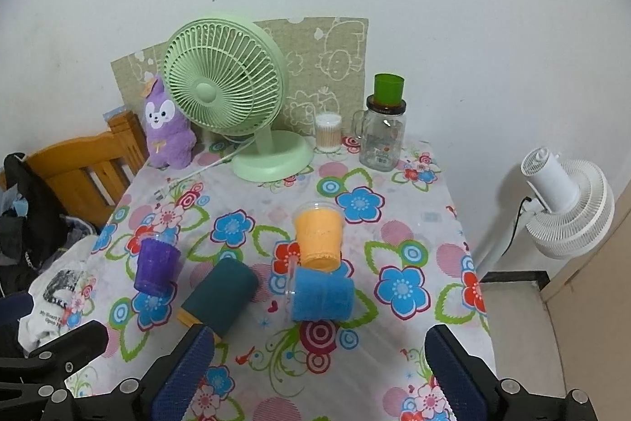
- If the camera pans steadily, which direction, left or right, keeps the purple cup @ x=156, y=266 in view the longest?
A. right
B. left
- B
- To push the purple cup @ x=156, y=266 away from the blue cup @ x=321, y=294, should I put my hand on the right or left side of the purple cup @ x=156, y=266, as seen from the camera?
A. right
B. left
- A
